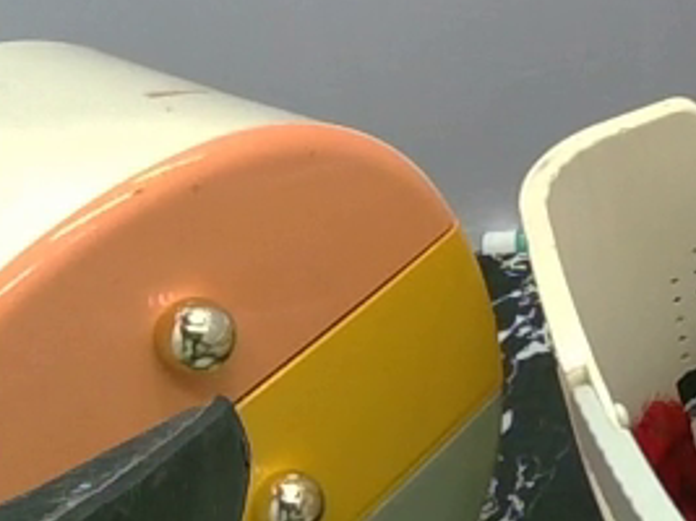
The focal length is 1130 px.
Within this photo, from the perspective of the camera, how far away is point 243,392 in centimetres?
36.5

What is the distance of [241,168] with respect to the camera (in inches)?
13.56

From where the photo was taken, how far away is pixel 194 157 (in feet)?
1.112

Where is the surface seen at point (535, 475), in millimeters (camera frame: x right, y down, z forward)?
(89, 102, 526)

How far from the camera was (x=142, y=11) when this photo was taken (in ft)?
2.195

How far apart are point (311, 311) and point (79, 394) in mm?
78

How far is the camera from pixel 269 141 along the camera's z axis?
0.351 meters

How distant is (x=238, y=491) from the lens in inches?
6.08

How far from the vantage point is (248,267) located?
0.354 metres

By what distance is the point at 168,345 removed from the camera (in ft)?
1.106

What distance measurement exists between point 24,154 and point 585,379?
0.590 ft

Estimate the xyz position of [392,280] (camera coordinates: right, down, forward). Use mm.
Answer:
(16, 7, 392)

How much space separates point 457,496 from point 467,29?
285 millimetres

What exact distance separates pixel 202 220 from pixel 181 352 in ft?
0.127

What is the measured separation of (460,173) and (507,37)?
96 mm

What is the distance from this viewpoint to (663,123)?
0.393 m

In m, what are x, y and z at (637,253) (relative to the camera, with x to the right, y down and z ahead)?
(0.108, -0.003, 0.412)

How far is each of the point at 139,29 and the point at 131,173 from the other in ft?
1.189
